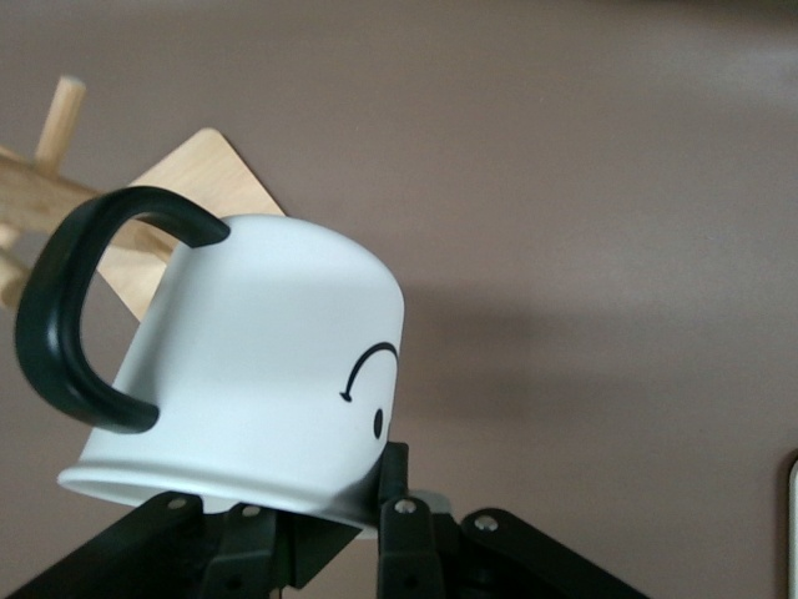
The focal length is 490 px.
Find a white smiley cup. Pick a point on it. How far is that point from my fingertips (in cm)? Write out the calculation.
Where the fingertips would meet: pixel (372, 487), depth ≈ 16.4 cm
White smiley cup: pixel (251, 393), depth ≈ 11.7 cm
Forward = object depth - fingertip depth = 11.7 - 16.4 = -4.7 cm
Right of the fingertips ≈ -2.7 cm
Down from the fingertips ≈ -4.1 cm
Total distance = sqrt(forward^2 + right^2 + down^2) = sqrt((-4.7)^2 + (-2.7)^2 + (-4.1)^2) = 6.8 cm
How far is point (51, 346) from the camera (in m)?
0.087
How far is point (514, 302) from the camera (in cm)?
46.0
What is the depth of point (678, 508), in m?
0.472
